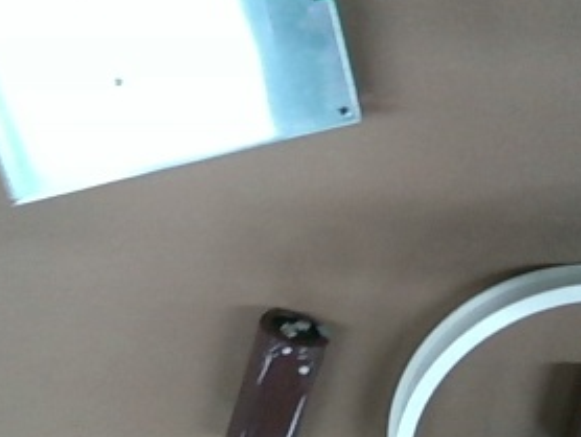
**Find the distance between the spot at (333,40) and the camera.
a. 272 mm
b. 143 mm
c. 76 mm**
a.

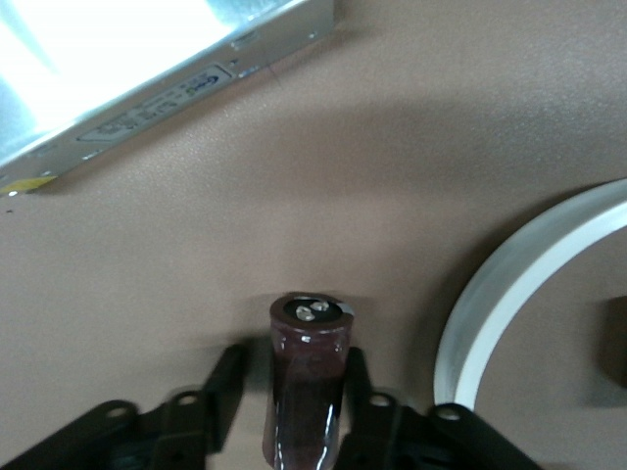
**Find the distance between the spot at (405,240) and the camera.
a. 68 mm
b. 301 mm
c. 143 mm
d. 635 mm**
c.

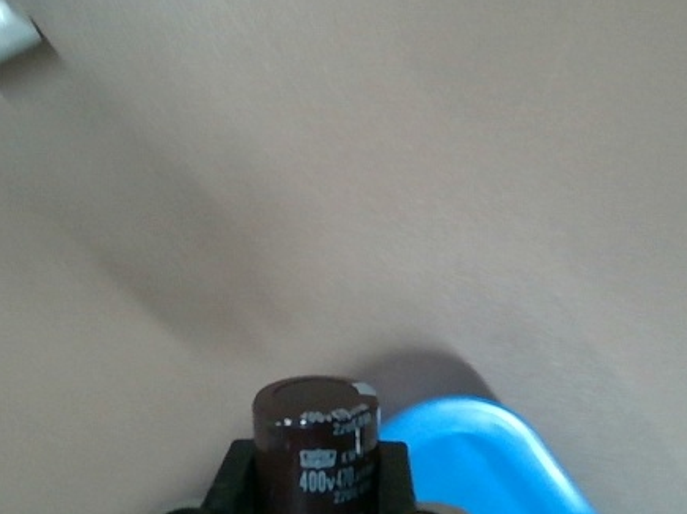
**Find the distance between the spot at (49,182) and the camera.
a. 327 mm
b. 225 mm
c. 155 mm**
b.

